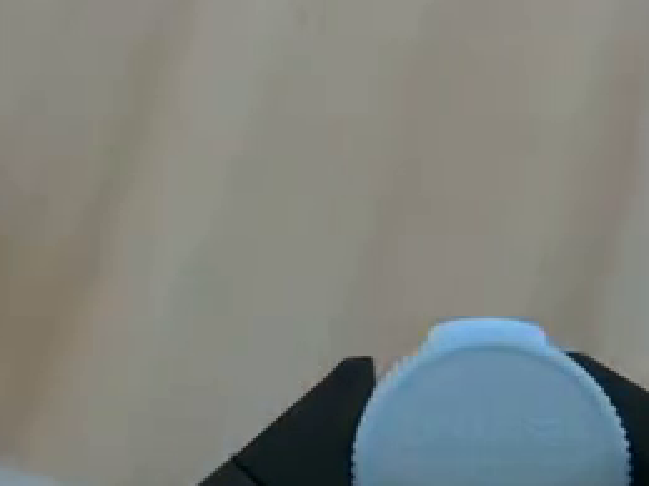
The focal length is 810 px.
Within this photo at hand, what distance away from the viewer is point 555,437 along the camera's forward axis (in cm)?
7.4

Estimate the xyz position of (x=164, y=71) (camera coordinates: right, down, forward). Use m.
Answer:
(-0.032, -0.034, 0.166)

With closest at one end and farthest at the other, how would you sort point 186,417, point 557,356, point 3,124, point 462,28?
point 557,356
point 186,417
point 3,124
point 462,28

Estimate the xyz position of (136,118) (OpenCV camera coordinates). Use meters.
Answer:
(-0.037, -0.024, 0.164)

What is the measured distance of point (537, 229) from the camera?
29.6cm

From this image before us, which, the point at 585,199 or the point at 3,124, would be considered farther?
the point at 585,199

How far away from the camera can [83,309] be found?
0.155 meters

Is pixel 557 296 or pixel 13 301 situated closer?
pixel 13 301

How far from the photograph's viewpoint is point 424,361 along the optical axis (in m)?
0.075

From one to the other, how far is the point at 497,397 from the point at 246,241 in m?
0.086

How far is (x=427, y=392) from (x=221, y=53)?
0.108 meters

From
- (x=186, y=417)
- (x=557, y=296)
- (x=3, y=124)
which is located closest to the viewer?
(x=186, y=417)

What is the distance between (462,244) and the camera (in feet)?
0.982

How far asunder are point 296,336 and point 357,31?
0.207 metres

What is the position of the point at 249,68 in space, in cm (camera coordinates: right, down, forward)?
(-1.5, -3.5, 16.3)

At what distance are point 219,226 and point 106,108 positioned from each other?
3.5 cm

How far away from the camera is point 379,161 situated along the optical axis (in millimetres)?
312

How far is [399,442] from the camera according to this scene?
7.6 centimetres

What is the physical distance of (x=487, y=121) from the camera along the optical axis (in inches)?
12.19

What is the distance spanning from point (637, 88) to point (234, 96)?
200 millimetres

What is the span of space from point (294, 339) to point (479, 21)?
0.213 metres

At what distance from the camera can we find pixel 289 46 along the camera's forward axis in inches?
6.43

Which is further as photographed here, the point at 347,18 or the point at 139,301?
the point at 347,18
